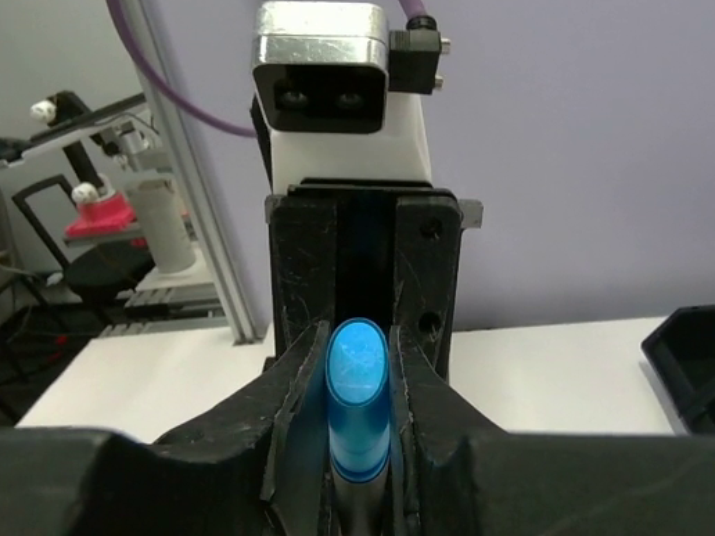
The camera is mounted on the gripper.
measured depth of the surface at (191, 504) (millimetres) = 48
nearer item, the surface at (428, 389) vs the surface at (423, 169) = surface at (428, 389)
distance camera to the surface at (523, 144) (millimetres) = 683
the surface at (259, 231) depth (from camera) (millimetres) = 797
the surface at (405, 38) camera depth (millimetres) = 167
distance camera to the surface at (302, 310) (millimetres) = 184
